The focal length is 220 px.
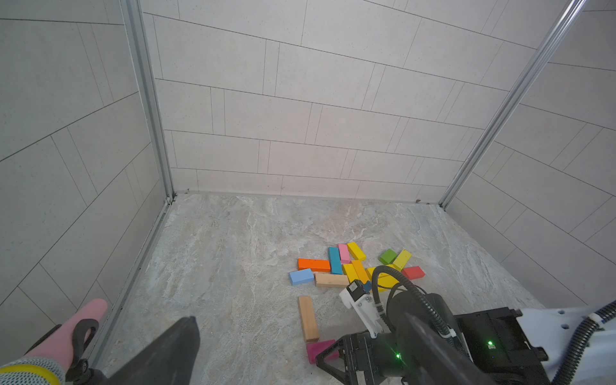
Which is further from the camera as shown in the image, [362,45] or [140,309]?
[362,45]

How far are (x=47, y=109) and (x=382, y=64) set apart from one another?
0.741 meters

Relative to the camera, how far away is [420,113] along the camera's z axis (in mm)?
751

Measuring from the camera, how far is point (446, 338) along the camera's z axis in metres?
0.265

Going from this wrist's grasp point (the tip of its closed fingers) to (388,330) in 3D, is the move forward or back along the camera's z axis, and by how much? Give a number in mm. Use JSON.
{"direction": "forward", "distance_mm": 241}

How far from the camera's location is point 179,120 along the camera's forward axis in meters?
0.621

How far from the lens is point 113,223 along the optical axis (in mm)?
455

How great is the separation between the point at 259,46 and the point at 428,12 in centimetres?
47.0

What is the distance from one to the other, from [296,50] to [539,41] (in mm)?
789

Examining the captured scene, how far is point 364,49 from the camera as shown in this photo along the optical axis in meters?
0.609

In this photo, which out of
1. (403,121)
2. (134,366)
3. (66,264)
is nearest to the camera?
(134,366)

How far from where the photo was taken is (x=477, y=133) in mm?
843

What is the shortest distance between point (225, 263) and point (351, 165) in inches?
21.54

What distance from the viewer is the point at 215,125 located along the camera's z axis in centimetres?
64.7

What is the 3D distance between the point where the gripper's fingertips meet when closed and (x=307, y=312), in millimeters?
413

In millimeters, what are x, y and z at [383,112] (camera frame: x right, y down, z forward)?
(286, -284, 726)

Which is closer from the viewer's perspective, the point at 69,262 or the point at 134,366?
the point at 134,366

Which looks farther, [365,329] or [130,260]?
[130,260]

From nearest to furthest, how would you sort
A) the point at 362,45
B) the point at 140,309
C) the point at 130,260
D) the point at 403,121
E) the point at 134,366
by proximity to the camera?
the point at 134,366, the point at 140,309, the point at 130,260, the point at 362,45, the point at 403,121

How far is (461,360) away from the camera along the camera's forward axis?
0.063 metres

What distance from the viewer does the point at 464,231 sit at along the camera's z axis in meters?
0.833

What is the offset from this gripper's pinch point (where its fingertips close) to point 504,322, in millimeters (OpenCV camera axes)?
(256, 90, 172)

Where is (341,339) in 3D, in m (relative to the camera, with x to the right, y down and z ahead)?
(0.069, 0.212, 0.356)

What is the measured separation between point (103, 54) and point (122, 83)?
65 millimetres

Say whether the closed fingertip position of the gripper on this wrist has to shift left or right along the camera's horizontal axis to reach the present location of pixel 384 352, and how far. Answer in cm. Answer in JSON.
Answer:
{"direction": "right", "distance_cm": 12.3}

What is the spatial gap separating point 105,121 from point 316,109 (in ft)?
1.704

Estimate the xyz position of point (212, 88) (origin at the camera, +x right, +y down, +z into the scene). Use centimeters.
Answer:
(-24.0, -29.2, 59.2)
